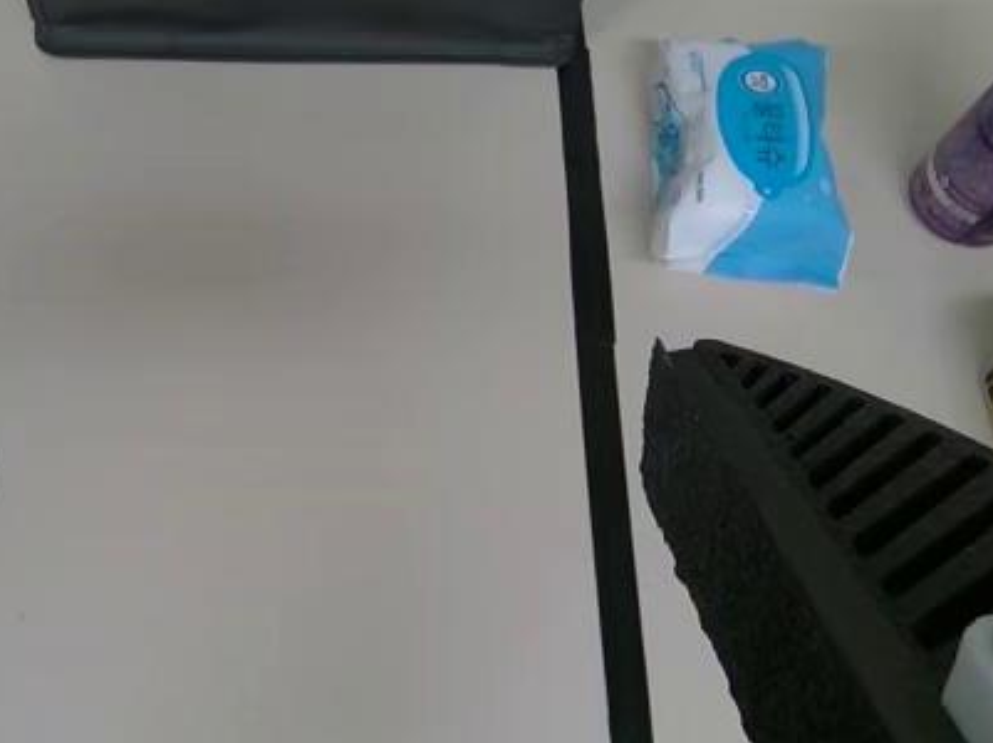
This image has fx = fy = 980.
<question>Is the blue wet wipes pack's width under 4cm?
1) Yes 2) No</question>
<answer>2)</answer>
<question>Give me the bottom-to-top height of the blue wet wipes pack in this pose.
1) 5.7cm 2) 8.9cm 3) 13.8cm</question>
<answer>1)</answer>
